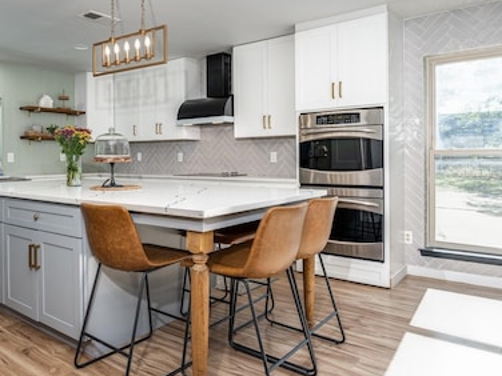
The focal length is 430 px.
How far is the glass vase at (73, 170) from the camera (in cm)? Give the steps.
Edges: (73, 154), (73, 186)
Physical span ~ 23.7 cm
Span in pixels = 186 - 154 = 32 px
Distance from the camera = focal length * physical span / span in pixels = 430 * 23.7 / 32 = 318.5 cm
